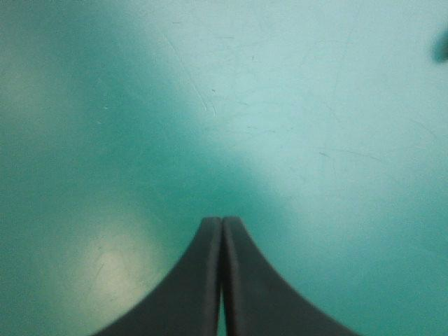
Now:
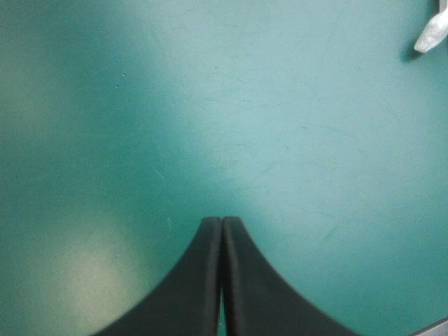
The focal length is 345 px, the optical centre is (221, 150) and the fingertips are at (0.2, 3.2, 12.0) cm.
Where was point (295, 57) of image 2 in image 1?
[306, 69]
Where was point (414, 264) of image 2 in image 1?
out of view
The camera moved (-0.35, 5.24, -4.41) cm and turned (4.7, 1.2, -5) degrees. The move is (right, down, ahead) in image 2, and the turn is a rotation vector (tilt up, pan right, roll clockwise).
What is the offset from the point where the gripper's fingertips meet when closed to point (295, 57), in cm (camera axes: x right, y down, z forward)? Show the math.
Same point in image 1: (306, 69)
Lens distortion: small
With the camera's turn undone = (306, 69) rotated by (-4.7, -1.2, 5) degrees = (303, 106)
Disparity in y = 106 - 57 = 49 px
Pixels from centre = 106 - 150 = -44 px
Depth = (focal length * move down - pixels from centre * move ahead) / disparity = (345 * 5.24 - (-44) * (-4.41)) / 49 = (1807.8 - 194.04) / 49 = 1613.76 / 49 = 32.9 cm
Right of the camera = (x - centre x) * depth / focal length = (295 - 221) * 32.9 / 345 = 7.1 cm
Down from the camera = (y - centre y) * depth / focal length = (57 - 150) * 32.9 / 345 = -8.9 cm
From the fingertips = (right, down, depth) - fingertips = (7.1, -8.9, 32.9) - (0.2, 3.2, 12.0) = (6.9, -12.1, 20.9) cm
Is that point where the fingertips would close? no
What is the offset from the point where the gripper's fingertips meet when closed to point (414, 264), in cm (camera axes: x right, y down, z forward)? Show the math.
Same point in image 1: out of view, so can't triangulate
Estimated depth: about 30.4 cm
Right of the camera: about 16.8 cm
Down from the camera: about 9.9 cm
From the fingertips = (right, down, depth) - fingertips = (16.8, 9.9, 30.4) - (0.2, 3.2, 12.0) = (16.6, 6.7, 18.4) cm
Is that point where the fingertips would close? no
